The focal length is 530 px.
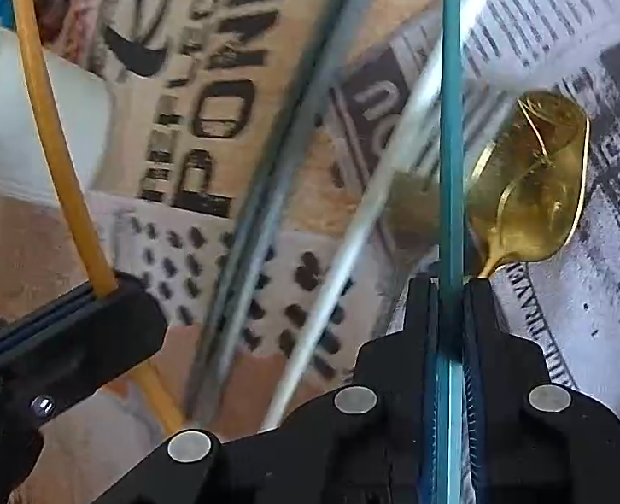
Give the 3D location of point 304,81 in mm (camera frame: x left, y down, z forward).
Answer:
(3, -63, 190)

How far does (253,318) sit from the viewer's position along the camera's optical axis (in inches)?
7.61

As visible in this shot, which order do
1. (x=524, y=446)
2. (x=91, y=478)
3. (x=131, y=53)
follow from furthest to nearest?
(x=131, y=53), (x=91, y=478), (x=524, y=446)

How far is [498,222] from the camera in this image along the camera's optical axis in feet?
0.45

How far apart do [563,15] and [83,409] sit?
290mm

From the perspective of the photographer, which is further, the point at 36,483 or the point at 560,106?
the point at 36,483

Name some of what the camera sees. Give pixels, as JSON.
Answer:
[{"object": "teal chopstick", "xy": [449, 79]}]

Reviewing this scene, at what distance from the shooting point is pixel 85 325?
11.3 centimetres

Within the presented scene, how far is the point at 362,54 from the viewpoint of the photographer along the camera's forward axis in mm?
178

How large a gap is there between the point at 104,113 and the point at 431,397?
0.25 metres

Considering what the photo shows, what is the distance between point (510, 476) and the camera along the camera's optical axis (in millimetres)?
68

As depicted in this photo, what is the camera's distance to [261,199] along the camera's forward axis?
0.647ft

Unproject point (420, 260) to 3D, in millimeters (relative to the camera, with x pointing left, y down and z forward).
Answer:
(-33, 3, 155)

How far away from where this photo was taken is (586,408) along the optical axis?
0.07 m

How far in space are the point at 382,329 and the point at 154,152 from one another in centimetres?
14.8

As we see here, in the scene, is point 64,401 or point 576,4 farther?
point 576,4

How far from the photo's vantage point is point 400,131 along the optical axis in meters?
0.16

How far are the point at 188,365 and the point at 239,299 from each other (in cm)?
4.1
